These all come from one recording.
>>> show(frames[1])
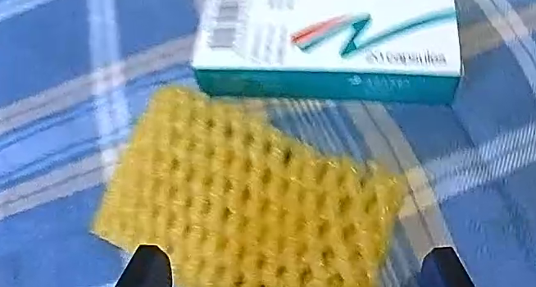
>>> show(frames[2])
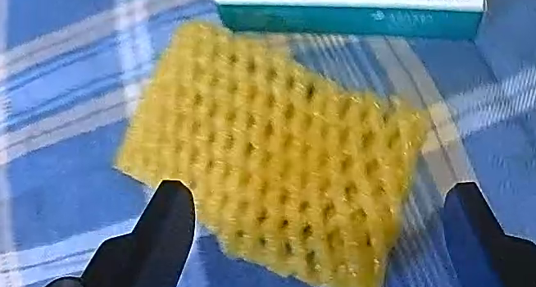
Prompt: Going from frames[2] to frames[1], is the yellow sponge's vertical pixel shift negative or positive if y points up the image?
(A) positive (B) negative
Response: B

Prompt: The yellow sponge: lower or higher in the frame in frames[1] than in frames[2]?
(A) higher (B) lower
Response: B

